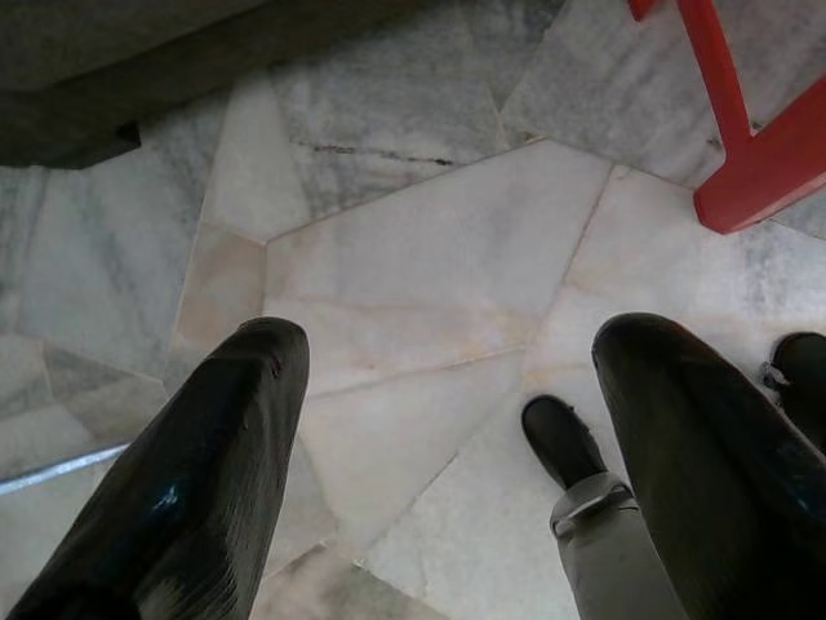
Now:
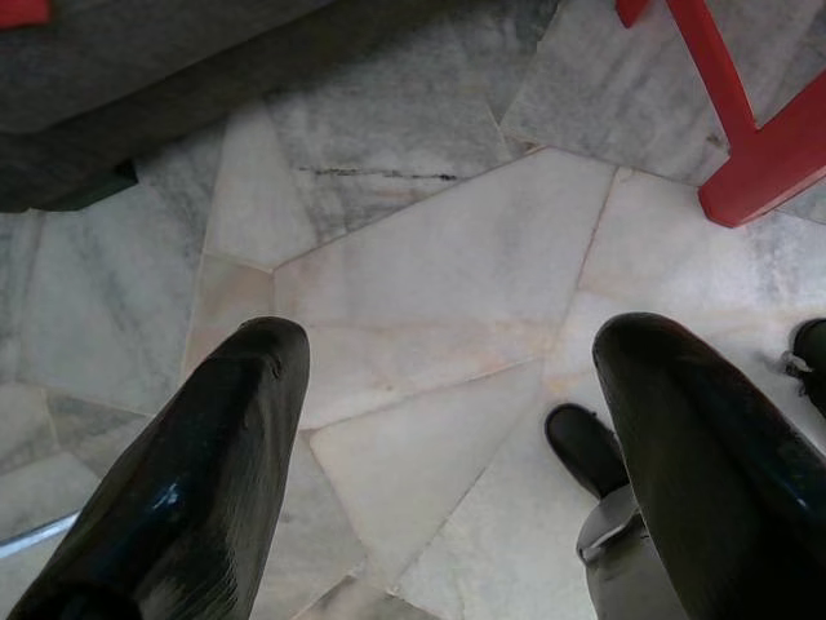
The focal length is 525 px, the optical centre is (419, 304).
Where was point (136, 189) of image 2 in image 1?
[138, 152]
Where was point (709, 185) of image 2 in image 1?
[704, 188]
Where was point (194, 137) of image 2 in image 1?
[198, 104]
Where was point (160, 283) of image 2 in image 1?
[157, 247]
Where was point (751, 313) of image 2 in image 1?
[735, 321]
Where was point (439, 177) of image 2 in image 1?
[435, 161]
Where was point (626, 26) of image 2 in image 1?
[637, 20]
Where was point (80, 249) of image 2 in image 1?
[82, 208]
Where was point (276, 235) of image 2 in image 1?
[272, 208]
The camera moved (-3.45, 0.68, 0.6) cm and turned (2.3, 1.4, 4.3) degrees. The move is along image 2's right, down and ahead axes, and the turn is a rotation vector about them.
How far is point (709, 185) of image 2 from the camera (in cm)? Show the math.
In image 1: (704, 188)
Lens distortion: small
Corrected for the turn = (704, 188) rotated by (-2.3, -1.4, -4.3) degrees = (677, 191)
Shift in x = 677 - 709 = -32 px
Pixels from centre = 677 - 419 = 258 px
Depth = (focal length · move right - pixels from centre · move ahead) / shift = (525 · (-3.45) - 258 · 0.6) / (-32) = (-1811.25 - 154.8) / (-32) = -1966.05 / (-32) = 61.4 cm
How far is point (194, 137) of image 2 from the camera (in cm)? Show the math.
In image 1: (198, 104)
Lens distortion: small
Corrected for the turn = (198, 104) rotated by (-2.3, -1.4, -4.3) degrees = (172, 143)
Shift in x = 172 - 194 = -22 px
Pixels from centre = 172 - 419 = -247 px
Depth = (focal length · move right - pixels from centre · move ahead) / shift = (525 · (-3.45) - (-247) · 0.6) / (-22) = (-1811.25 - (-148.2)) / (-22) = -1663.05 / (-22) = 75.6 cm
